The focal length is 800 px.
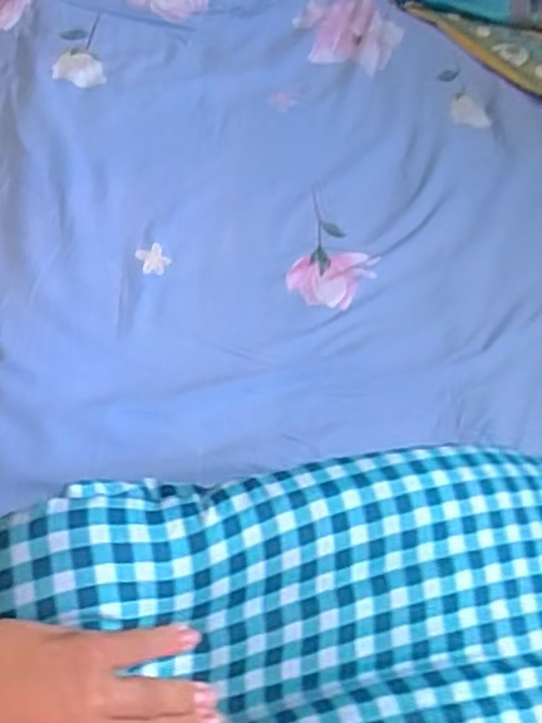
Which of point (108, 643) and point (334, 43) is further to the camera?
point (334, 43)

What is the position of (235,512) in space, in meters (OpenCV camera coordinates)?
(-0.021, 0.086, 0.476)

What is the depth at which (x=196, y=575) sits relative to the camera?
46.6 cm

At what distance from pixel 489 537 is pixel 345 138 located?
2.223 feet

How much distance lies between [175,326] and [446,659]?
482 millimetres

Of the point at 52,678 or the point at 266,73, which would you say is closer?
the point at 52,678

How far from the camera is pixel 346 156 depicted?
1044 mm

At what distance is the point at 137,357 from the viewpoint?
83.5cm

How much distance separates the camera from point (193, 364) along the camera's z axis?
845 millimetres

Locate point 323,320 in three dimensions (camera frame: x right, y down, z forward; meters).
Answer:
(0.059, -0.049, 0.917)

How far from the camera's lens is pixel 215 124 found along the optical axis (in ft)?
3.36

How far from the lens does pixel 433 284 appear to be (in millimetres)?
965

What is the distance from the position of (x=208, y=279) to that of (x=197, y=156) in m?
0.19

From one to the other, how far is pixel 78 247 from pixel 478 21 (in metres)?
0.77

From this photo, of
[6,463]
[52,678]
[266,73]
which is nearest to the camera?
[52,678]

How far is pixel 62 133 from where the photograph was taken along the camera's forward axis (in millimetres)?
980

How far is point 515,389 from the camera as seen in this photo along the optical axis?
91.9 cm

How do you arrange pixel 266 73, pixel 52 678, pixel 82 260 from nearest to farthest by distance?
pixel 52 678, pixel 82 260, pixel 266 73

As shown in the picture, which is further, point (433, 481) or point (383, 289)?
point (383, 289)

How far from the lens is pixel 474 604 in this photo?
503mm

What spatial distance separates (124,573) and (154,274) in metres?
0.50

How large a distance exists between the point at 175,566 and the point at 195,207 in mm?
590

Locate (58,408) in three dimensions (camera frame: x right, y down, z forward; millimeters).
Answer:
(-208, 44, 782)
